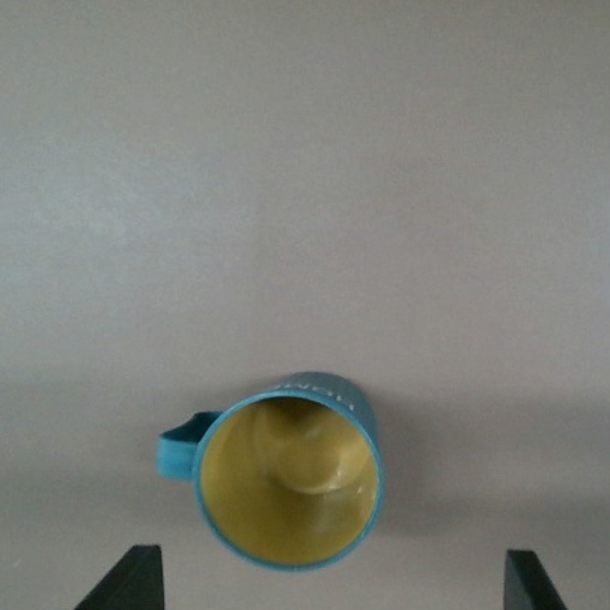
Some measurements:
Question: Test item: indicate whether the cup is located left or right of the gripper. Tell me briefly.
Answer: Confirmed: left.

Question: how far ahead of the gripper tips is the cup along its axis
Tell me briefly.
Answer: 18.4 centimetres in the pointing direction.

